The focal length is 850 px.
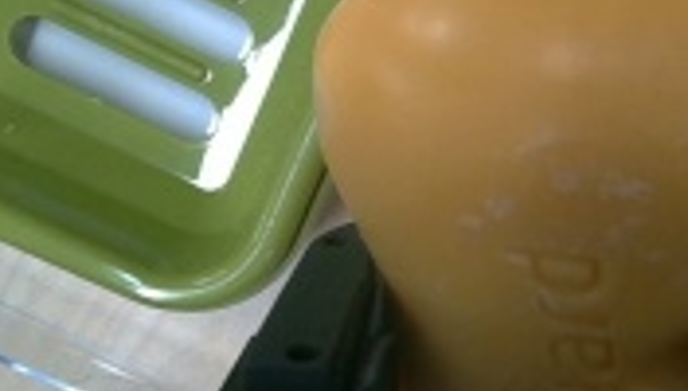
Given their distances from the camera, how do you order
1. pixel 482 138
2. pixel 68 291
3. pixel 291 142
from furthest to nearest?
pixel 68 291
pixel 291 142
pixel 482 138

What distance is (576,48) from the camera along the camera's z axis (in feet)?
0.213

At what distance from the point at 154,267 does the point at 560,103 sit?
10.4cm

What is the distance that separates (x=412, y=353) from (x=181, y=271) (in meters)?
0.076

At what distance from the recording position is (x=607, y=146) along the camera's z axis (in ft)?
0.216

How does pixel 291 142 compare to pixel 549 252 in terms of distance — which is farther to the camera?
pixel 291 142

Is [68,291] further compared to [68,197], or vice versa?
[68,291]

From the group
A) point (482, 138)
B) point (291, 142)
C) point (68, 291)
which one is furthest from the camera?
point (68, 291)

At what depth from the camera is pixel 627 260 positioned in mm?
70

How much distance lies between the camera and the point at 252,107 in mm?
173

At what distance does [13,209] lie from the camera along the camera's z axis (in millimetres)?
158

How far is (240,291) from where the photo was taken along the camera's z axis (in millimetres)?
154

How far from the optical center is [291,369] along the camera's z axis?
70 millimetres

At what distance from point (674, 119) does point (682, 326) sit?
21 millimetres

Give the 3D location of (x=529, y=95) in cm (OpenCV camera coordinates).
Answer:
(1.5, -0.8, 6.6)

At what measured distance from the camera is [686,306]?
73mm

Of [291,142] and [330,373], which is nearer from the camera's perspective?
[330,373]

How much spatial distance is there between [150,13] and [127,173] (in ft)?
0.103

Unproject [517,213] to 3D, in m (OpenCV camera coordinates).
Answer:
(0.015, 0.001, 0.070)

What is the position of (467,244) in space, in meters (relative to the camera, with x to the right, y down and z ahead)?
(0.011, 0.004, 0.074)

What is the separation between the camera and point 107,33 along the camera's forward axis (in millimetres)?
175
